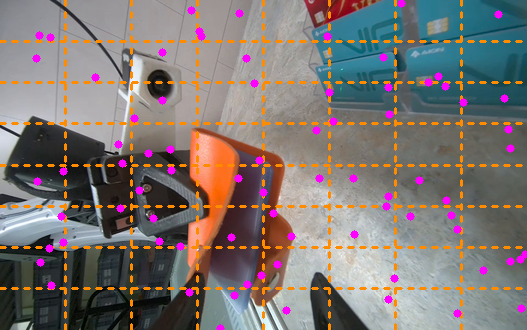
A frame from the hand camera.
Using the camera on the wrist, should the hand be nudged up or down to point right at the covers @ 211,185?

Up

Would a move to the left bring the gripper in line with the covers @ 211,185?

Yes

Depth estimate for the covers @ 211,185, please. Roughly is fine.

5 in

